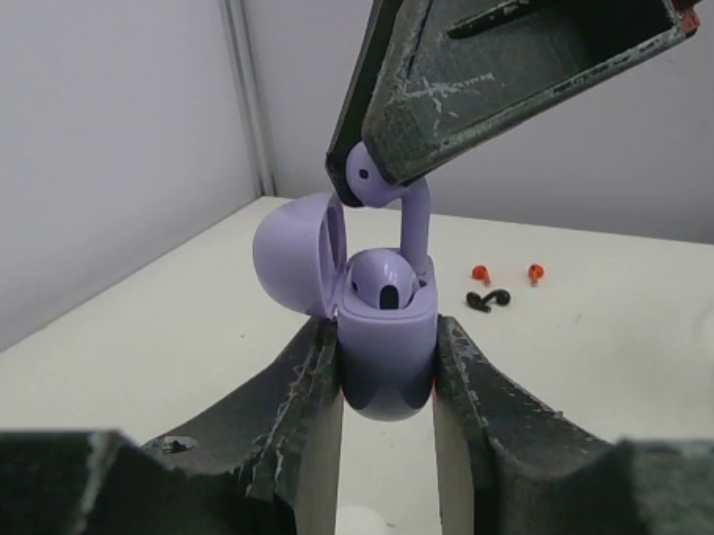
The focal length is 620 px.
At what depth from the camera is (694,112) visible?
67.9 centimetres

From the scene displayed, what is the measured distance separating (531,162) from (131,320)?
0.527m

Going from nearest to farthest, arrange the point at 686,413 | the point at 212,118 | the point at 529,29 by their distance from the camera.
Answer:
1. the point at 529,29
2. the point at 686,413
3. the point at 212,118

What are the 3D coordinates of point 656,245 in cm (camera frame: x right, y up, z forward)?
(34.8, 2.6, 69.5)

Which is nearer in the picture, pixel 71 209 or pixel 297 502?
pixel 297 502

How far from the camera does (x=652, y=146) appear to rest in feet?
2.349

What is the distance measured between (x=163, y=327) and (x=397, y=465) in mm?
329

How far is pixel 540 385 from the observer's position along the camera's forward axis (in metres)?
0.507

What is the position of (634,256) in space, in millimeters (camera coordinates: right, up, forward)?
(314, 12, 678)

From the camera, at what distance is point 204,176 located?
2.995 feet

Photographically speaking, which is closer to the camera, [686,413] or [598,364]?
[686,413]

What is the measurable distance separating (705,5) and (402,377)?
691 millimetres

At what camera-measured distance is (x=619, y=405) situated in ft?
1.550

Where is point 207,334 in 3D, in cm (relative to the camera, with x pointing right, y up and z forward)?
(-15.2, -6.9, 64.1)

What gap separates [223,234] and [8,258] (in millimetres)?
273

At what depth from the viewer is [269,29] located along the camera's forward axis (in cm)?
90.0

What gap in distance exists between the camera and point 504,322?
23.46 inches

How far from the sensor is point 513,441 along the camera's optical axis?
0.076m

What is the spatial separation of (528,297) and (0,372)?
20.97 inches

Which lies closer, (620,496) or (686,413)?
(620,496)

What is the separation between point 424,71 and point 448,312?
0.508m

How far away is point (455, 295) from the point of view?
25.55 inches

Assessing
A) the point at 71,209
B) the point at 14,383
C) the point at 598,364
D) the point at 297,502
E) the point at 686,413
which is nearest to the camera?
the point at 297,502
